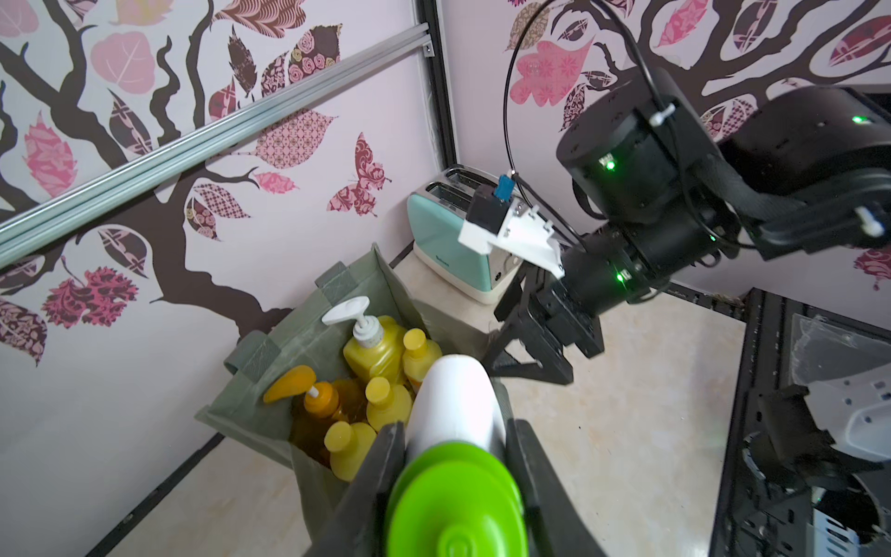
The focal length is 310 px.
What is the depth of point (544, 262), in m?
0.25
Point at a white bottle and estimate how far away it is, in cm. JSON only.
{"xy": [456, 411], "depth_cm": 9.0}
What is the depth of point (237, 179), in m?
0.51
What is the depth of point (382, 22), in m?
0.62
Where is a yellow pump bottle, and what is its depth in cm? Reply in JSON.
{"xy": [372, 351], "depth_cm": 39.0}
